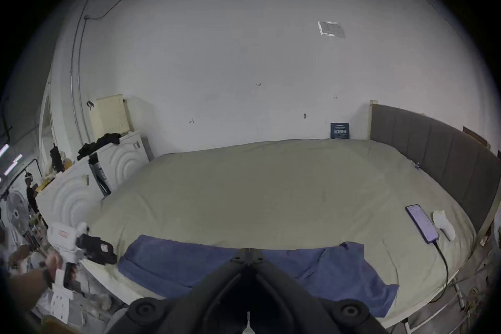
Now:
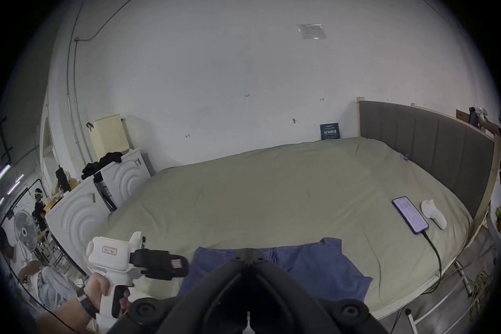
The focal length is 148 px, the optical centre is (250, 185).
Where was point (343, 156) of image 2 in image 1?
[356, 157]
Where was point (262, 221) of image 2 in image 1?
[275, 218]
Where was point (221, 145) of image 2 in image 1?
[226, 134]
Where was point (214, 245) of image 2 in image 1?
[218, 243]
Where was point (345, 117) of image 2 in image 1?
[356, 119]
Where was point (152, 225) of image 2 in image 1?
[147, 215]
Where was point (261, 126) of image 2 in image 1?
[270, 118]
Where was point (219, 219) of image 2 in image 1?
[224, 212]
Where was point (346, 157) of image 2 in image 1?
[358, 158]
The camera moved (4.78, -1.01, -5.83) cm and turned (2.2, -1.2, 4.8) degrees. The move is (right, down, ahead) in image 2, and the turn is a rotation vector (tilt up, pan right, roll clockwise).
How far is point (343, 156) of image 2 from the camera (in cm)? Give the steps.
Match in image 1: (356, 157)
Lens distortion: too large to triangulate
Estimated depth ~ 72.2 cm
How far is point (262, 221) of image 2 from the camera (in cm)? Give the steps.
Match in image 1: (275, 218)
Lens distortion: small
Corrected for the turn = (275, 218) rotated by (-2.2, 1.2, -4.8) degrees = (281, 222)
Shift in x = 281 - 262 = 19 px
Pixels from centre = 281 - 250 = 31 px
Depth = (focal length * move right - pixels from centre * move ahead) / shift = (148 * 4.78 - 31 * (-5.83)) / 19 = (707.44 - (-180.73)) / 19 = 888.17 / 19 = 46.7 cm
